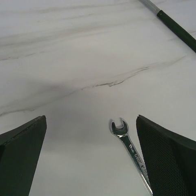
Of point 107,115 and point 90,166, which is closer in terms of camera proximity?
point 90,166

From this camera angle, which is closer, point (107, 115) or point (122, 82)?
point (107, 115)

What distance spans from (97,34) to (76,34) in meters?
0.04

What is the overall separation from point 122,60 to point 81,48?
0.262 feet

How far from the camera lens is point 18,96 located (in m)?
0.24

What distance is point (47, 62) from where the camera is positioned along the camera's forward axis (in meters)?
0.27

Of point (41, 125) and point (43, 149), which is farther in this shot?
point (43, 149)

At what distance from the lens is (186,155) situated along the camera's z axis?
7.3 cm

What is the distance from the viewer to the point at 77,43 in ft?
0.97

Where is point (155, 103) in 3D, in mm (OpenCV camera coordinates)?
(102, 10, 285)

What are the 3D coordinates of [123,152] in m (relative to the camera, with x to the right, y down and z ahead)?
(0.039, 0.081, 0.240)

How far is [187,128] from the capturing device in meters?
0.28

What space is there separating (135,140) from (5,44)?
10.62 inches

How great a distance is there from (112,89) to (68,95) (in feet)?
0.25

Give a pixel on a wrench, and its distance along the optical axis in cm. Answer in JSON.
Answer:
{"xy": [132, 153], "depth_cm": 24.0}

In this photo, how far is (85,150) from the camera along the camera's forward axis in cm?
23.0

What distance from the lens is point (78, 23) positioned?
317 mm

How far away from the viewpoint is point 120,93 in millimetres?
277
